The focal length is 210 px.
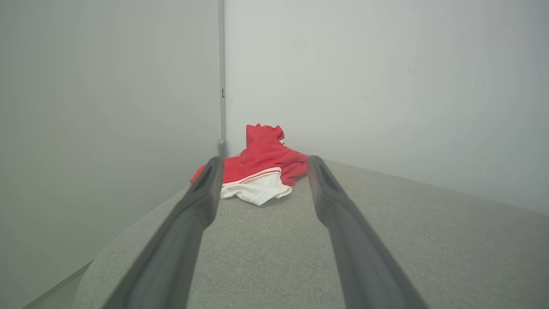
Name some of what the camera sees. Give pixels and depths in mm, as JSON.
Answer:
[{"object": "garment", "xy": [261, 159], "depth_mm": 436}]

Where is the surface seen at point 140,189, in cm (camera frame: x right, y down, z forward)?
(-39.9, 12.7, 62.6)

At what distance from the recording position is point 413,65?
0.59 m

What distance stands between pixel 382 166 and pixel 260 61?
0.58 metres

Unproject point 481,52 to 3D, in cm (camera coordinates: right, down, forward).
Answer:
(54.8, -25.0, 51.6)

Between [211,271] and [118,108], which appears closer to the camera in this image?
[211,271]

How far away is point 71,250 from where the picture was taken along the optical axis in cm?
47.7

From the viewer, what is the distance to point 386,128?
0.67m

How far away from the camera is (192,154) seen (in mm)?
795

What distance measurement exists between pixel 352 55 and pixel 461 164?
0.47m

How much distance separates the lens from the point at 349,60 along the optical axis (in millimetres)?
655

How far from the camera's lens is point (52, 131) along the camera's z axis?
0.41 meters

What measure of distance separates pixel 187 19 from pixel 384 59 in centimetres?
61.5

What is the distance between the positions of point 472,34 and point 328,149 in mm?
509

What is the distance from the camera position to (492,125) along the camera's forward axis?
21.68 inches

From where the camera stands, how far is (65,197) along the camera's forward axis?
449mm

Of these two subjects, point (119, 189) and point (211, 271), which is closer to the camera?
point (211, 271)

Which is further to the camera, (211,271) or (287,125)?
(287,125)
